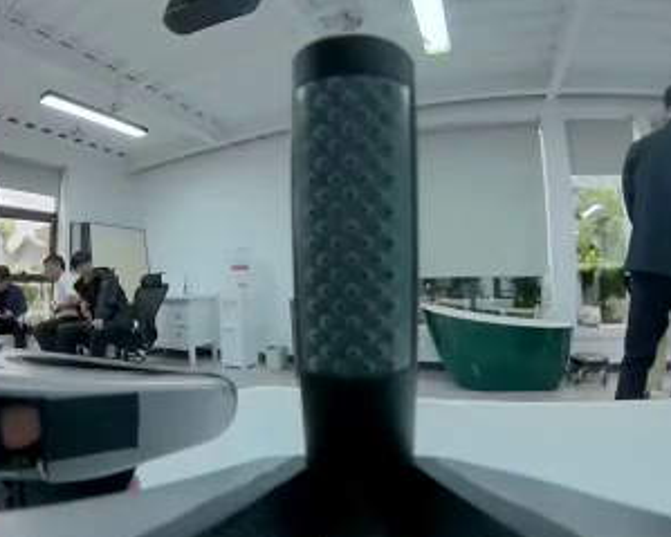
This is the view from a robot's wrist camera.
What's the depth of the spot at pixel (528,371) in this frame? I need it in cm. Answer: 218.1 cm.
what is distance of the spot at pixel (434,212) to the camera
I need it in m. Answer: 3.253 m.
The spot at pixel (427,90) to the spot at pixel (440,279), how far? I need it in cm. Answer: 185.0 cm.
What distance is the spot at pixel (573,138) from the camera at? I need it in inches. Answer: 107.3 in.
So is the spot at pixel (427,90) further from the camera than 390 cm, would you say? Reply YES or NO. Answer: NO.
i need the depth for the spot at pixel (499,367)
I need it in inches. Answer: 88.6 in.
